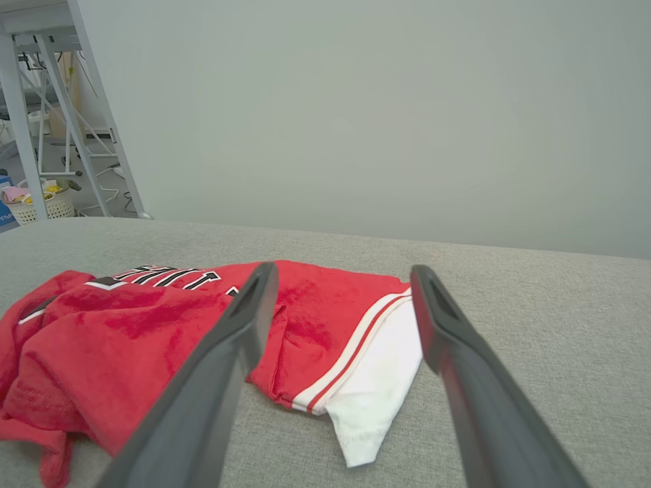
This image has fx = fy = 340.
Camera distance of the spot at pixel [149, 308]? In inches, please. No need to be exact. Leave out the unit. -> 10
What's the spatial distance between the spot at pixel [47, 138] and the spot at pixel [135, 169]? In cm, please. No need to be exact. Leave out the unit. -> 209
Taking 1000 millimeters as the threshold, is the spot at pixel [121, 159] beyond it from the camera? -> No.
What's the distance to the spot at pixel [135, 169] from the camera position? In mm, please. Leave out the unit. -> 805
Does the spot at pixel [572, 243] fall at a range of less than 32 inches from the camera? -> Yes.
